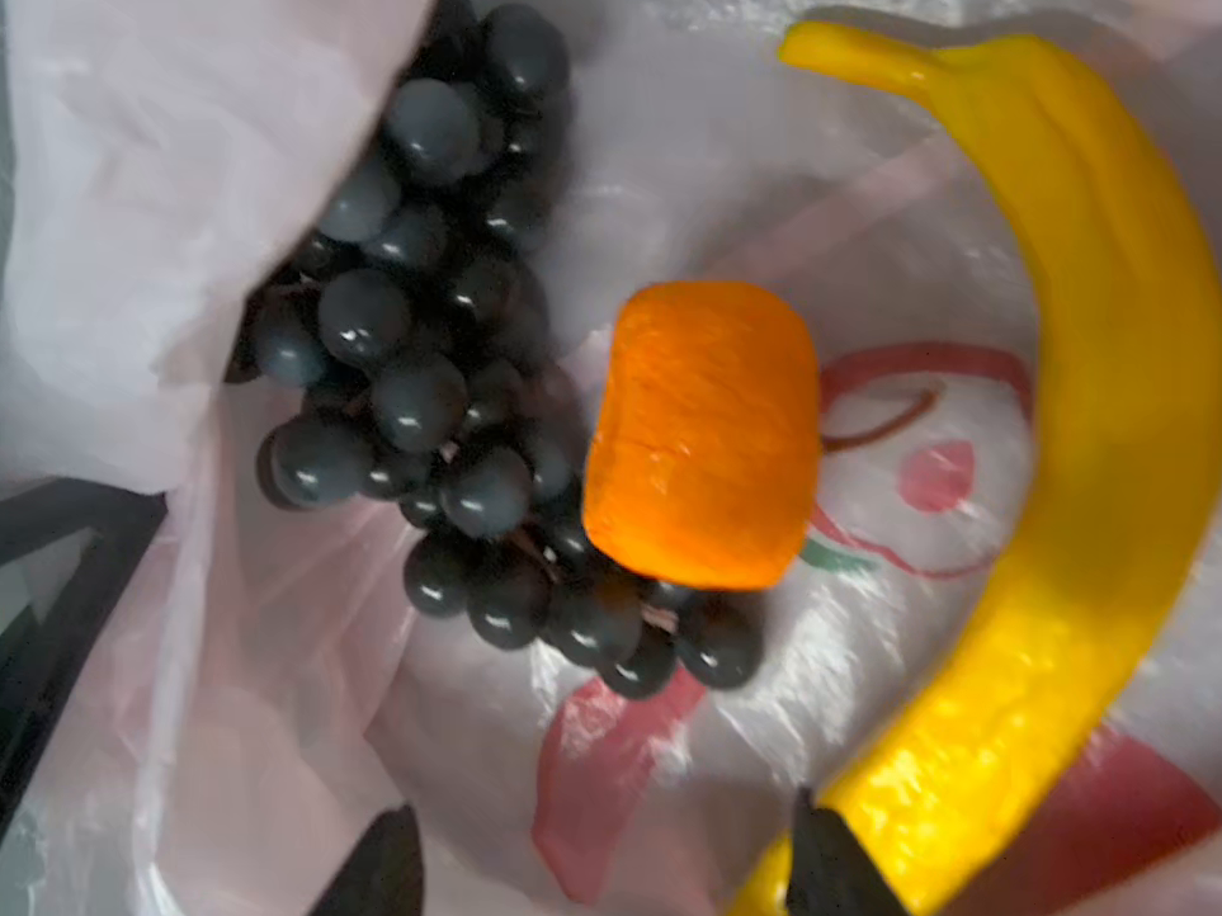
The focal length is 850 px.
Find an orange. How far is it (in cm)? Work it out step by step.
Pixel: (703, 434)
Opposite edges: (597, 417), (822, 451)
Apparent size = sqrt((822 - 597)^2 + (451 - 417)^2) = 228 px
True size ≈ 4.0 cm
Depth = focal length * true size / apparent size = 850 * 4.0 / 228 = 14.9 cm
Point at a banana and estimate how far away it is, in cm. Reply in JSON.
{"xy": [1093, 368], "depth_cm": 13.9}
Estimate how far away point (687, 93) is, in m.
0.188
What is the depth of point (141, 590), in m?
0.192
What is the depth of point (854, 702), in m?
0.180
